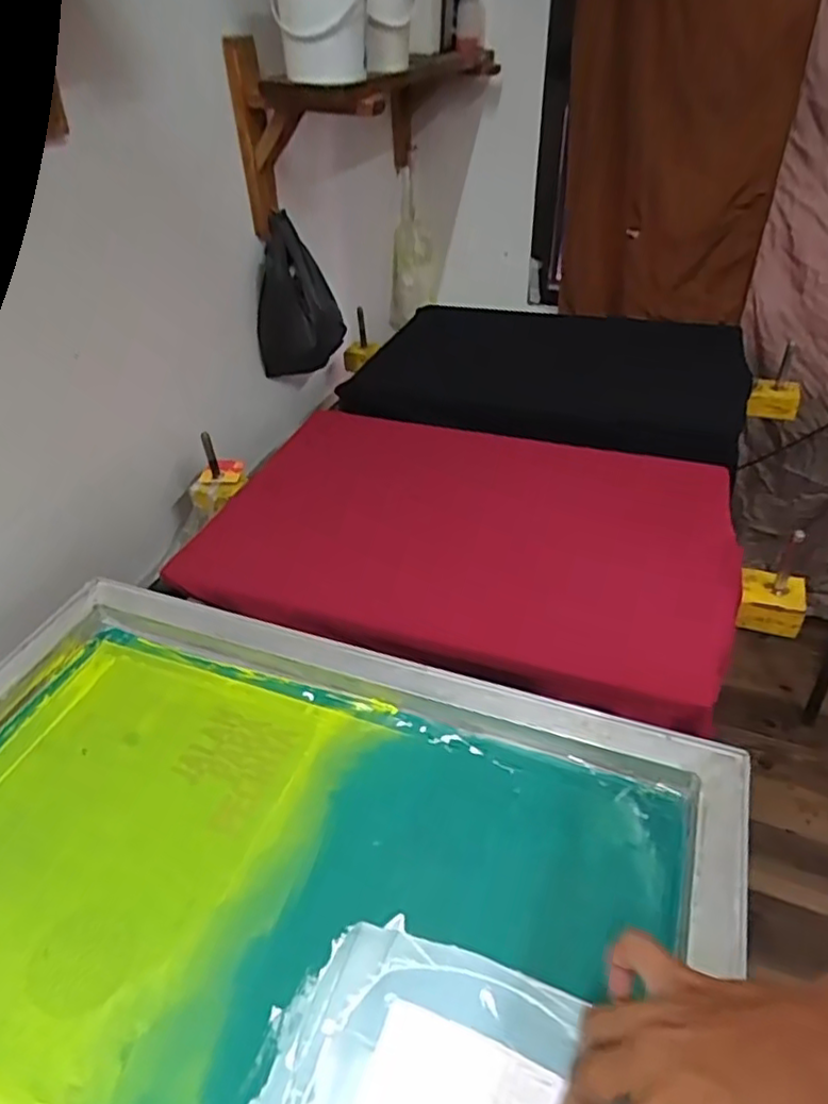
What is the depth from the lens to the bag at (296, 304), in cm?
112.4
